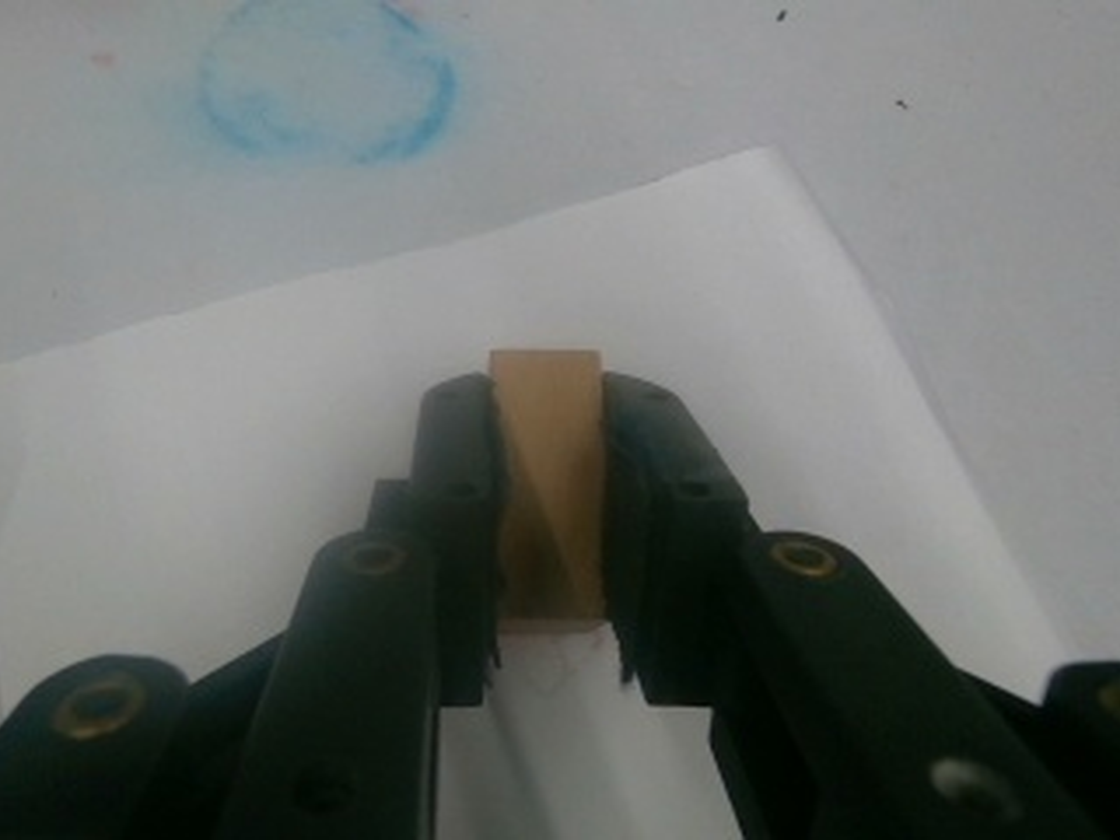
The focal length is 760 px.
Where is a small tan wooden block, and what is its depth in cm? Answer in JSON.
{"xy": [547, 379], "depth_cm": 10.0}
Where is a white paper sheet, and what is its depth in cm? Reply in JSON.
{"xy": [180, 446], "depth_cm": 11.7}
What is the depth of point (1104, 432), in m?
0.129
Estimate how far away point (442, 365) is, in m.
0.125
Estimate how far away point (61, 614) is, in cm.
10.7
